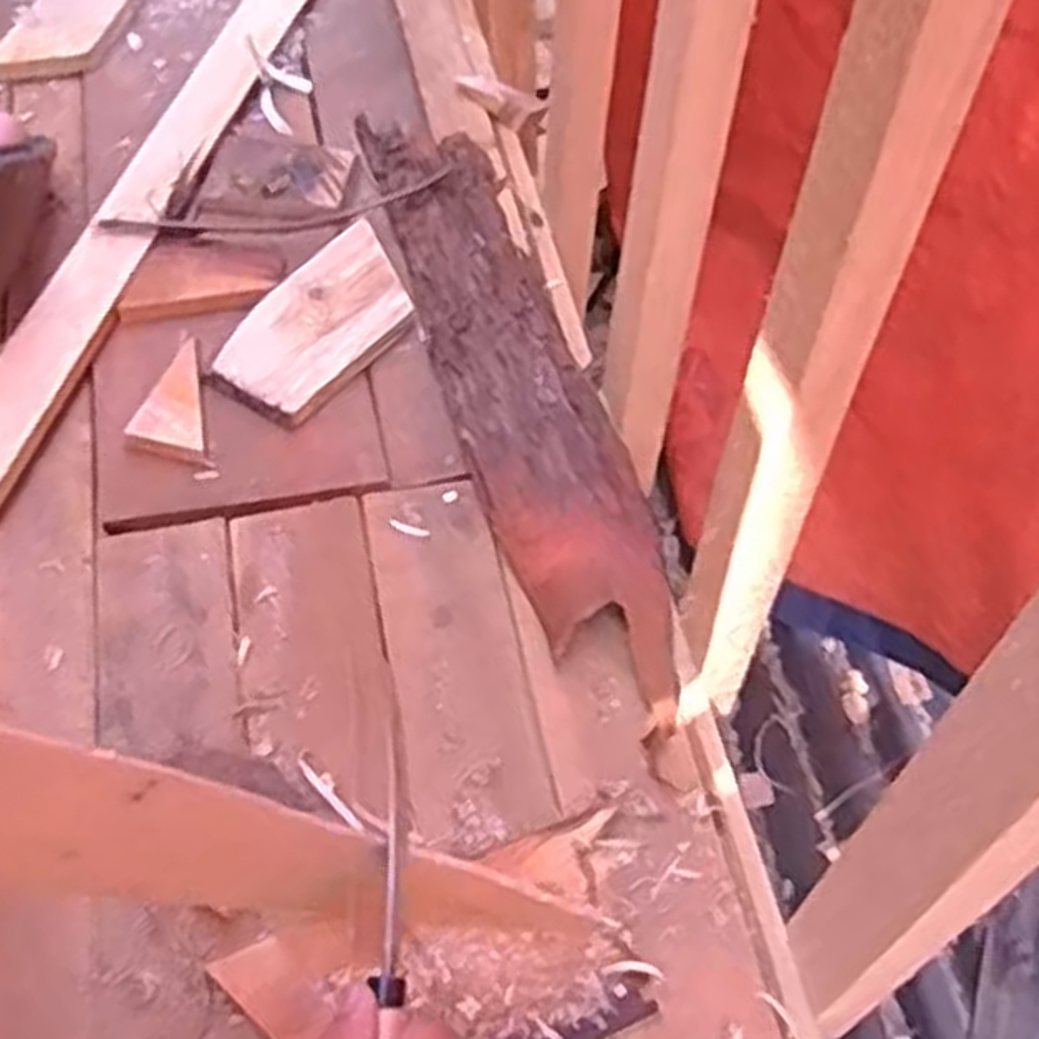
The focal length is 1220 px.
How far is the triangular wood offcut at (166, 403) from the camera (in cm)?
85.9
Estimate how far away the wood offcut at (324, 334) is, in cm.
90.3
